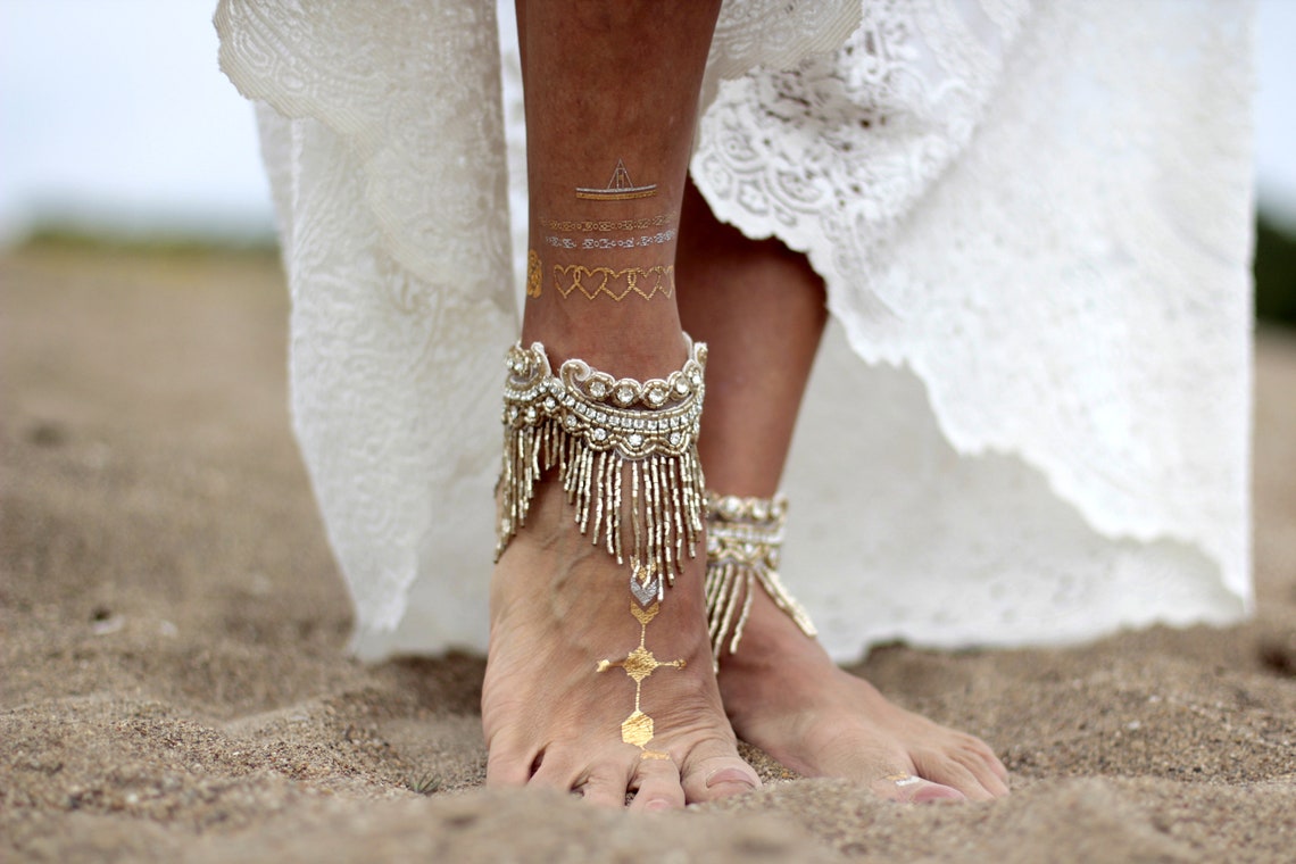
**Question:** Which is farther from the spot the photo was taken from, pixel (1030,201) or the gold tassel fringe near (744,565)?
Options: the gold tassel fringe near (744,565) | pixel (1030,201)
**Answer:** pixel (1030,201)

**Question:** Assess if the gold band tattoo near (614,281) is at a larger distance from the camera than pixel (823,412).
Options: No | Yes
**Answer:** No

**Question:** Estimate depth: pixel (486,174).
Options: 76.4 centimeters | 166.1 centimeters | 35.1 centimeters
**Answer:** 76.4 centimeters

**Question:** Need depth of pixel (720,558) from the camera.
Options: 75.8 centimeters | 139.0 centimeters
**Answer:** 75.8 centimeters

